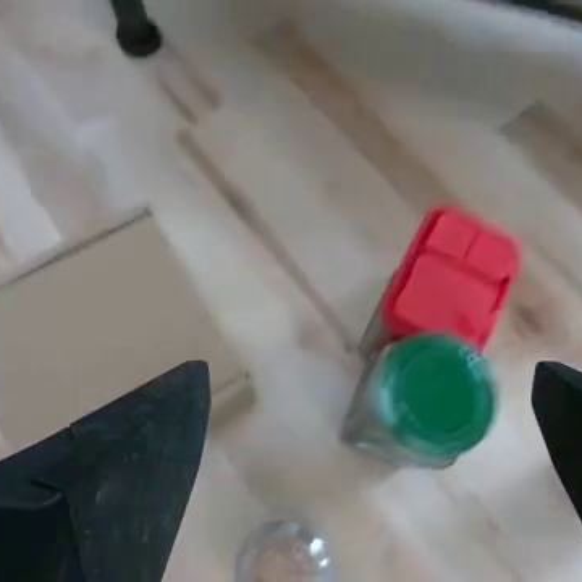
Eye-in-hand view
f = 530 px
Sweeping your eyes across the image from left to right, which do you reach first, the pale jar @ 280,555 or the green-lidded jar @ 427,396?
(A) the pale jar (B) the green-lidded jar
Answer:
(A)
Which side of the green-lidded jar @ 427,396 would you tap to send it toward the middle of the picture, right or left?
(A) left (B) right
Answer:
(B)
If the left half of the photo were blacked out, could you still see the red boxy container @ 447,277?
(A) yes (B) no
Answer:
(A)
